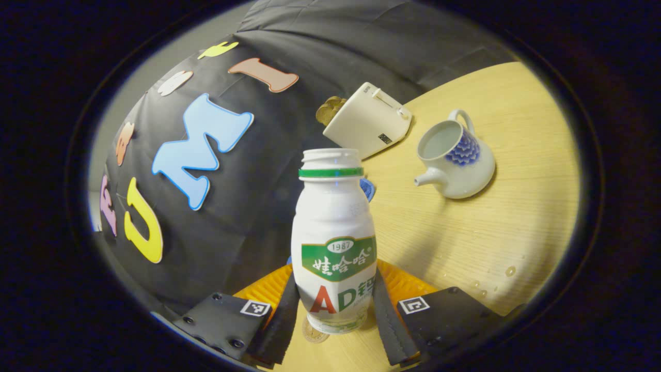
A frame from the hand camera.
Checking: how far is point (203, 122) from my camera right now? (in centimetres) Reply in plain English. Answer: In camera coordinates, point (203, 122) has a depth of 37.0 cm.
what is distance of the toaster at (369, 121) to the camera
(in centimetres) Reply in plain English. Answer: The toaster at (369, 121) has a depth from the camera of 34.6 cm.
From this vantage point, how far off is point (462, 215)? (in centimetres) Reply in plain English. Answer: The depth of point (462, 215) is 15.2 cm.
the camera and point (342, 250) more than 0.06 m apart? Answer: Yes.
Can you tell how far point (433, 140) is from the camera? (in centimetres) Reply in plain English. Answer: From where the picture was taken, point (433, 140) is about 16.6 cm away.
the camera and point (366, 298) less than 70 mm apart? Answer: No.
